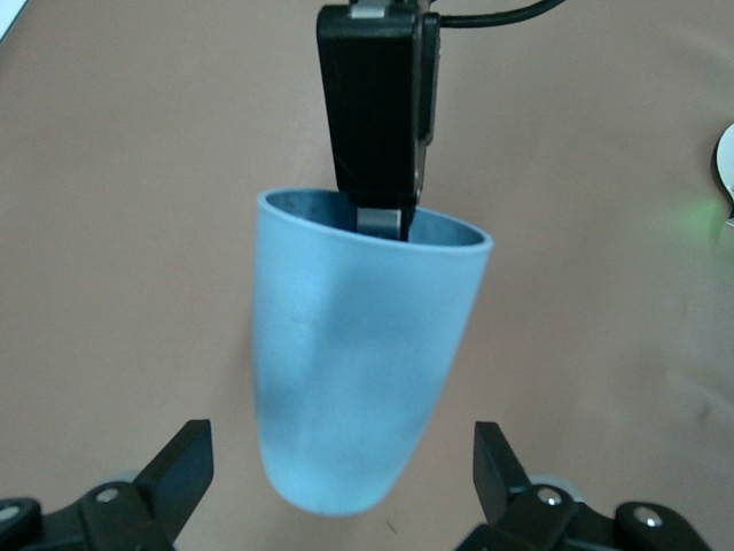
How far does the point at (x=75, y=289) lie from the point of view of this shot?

Looks like 20.4 in.

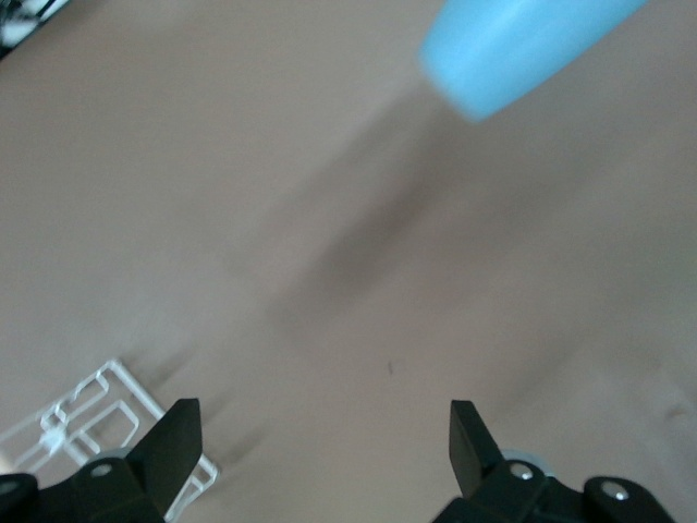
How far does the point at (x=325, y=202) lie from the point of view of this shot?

Looks like 23.9 in.

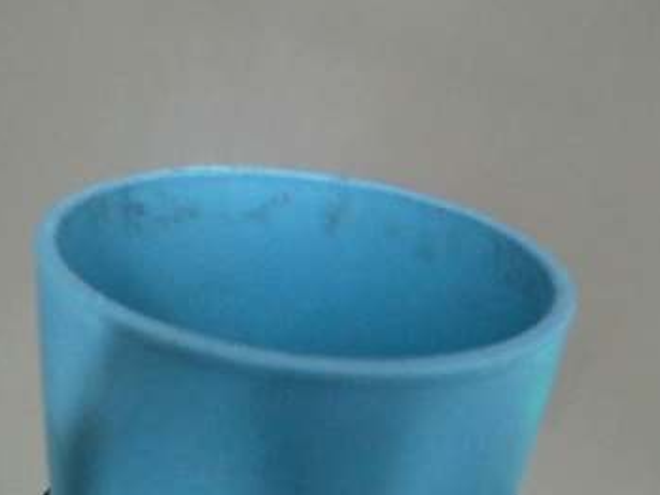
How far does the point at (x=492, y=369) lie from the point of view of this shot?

Looks like 4.4 in.

